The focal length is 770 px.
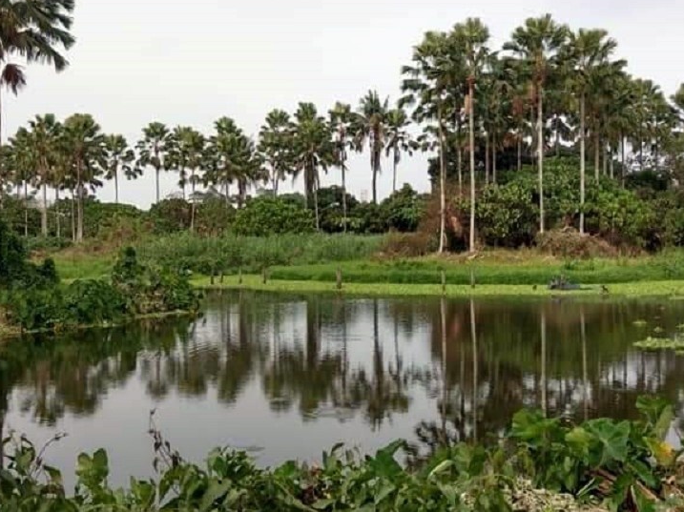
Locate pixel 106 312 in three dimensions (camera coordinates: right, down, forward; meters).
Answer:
(-6.11, 1.46, 19.89)

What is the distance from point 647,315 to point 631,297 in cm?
506

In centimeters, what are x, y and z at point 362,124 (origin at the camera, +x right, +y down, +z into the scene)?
(143, -903, 5290)

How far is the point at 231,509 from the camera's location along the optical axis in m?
3.97

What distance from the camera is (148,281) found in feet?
73.9

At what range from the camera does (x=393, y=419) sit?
9.37 m

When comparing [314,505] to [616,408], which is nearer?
[314,505]

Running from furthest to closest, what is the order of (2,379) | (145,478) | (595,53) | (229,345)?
(595,53) > (229,345) > (2,379) > (145,478)

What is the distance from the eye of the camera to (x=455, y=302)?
24408mm

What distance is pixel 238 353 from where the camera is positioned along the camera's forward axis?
14958 mm

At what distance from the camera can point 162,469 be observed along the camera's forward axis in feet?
23.6

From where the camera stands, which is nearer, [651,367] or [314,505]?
[314,505]

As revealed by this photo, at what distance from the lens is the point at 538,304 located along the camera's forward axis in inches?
914

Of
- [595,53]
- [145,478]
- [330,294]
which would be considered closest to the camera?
[145,478]

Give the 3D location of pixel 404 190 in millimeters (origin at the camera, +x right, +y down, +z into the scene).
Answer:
(4086, -4346, 50968)

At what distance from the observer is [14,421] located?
9376 mm

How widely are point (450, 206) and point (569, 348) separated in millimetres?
25256

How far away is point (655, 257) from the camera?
35.5 metres

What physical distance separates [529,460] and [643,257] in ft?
110

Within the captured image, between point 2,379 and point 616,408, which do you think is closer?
point 616,408

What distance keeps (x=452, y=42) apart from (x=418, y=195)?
1513cm

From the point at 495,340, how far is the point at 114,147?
50601 mm

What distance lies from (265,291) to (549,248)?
1496 cm
